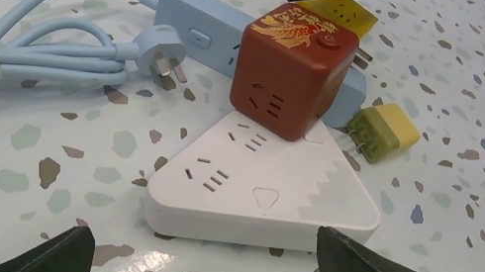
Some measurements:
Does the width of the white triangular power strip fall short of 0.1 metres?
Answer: Yep
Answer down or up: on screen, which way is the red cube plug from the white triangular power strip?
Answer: up
